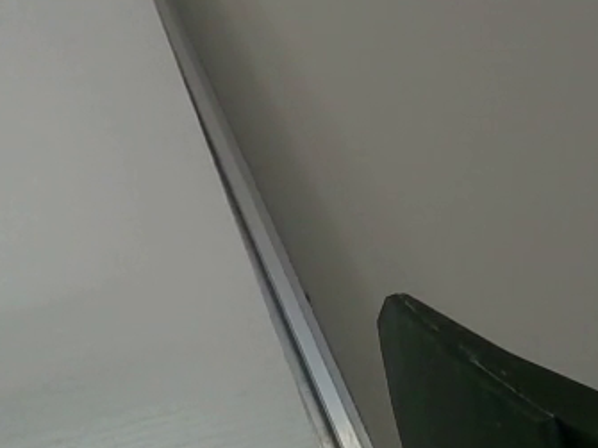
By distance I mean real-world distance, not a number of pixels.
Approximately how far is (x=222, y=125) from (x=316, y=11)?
0.10 meters

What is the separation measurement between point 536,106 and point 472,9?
0.150 feet

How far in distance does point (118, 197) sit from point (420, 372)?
27.4cm

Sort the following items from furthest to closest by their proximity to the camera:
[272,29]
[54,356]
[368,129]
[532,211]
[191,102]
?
[191,102] → [272,29] → [368,129] → [54,356] → [532,211]

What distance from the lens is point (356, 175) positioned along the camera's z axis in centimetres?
35.3

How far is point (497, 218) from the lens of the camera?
27.2 cm

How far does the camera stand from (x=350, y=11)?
334 mm

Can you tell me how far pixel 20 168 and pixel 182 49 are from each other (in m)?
0.15

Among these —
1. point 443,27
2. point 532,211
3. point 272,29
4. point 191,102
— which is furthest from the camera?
point 191,102

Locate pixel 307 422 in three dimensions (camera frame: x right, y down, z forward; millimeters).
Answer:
(3, 91, 327)

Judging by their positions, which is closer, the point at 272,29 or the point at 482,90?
the point at 482,90

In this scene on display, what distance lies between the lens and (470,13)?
26.7 centimetres

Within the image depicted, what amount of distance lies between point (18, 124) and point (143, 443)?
0.20 metres

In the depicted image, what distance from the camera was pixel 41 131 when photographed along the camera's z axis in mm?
384

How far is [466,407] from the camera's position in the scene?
106mm

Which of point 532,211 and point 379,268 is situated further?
point 379,268

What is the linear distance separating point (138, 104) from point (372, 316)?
187 mm

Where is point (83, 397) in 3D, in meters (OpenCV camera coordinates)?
(-0.095, 0.076, 0.301)

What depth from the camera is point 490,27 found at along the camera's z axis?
0.26m

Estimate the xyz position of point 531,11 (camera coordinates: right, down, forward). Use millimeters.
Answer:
(75, -70, 242)

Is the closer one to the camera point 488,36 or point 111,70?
point 488,36

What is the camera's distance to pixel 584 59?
0.23 meters

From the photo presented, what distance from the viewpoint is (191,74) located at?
455 mm
